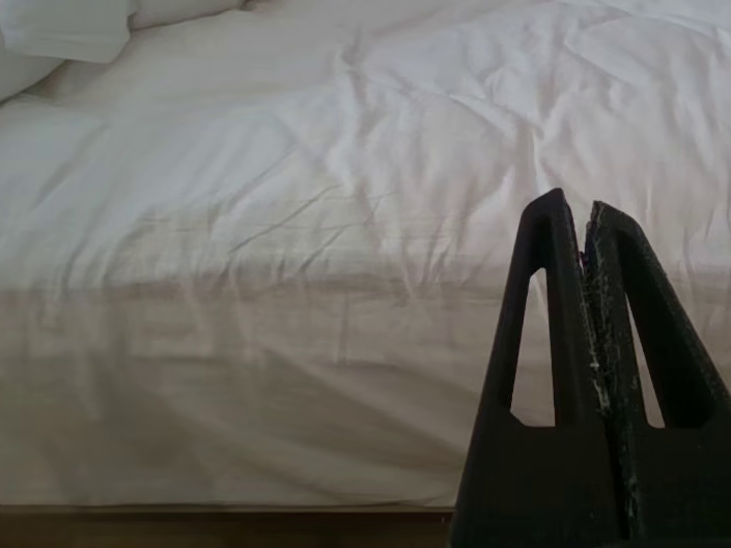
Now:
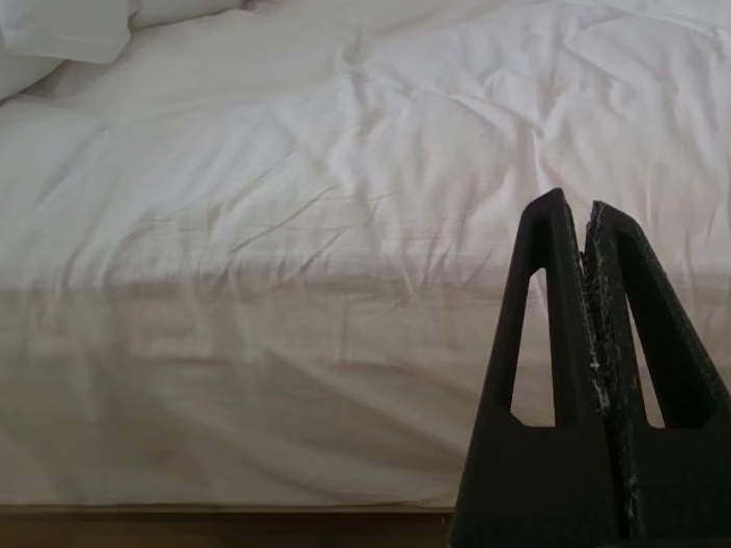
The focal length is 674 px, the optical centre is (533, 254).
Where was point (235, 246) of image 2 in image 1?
[235, 245]
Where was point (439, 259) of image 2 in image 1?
[438, 258]
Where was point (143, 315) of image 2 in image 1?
[143, 314]
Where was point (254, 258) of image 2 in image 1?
[254, 257]
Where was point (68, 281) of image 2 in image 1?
[69, 280]
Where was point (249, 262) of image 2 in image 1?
[249, 261]
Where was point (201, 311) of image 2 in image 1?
[201, 310]
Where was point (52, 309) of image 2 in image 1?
[52, 308]
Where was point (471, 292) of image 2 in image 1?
[470, 292]
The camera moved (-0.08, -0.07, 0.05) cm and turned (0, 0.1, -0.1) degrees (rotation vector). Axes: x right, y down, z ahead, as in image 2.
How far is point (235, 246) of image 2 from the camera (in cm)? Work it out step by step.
In image 1: (235, 245)
Lens distortion: small
Corrected for the turn = (235, 245) rotated by (0, -0.1, 0.1) degrees = (234, 244)
Disparity in y = 244 − 246 = -2 px, too small to triangulate
Depth ≈ 42.7 cm
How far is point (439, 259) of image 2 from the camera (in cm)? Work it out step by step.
In image 1: (438, 258)
Lens distortion: small
Corrected for the turn = (438, 258) rotated by (0, -0.1, 0.1) degrees = (437, 258)
Disparity in x = 437 − 439 = -2 px, too small to triangulate
Depth ≈ 41.5 cm
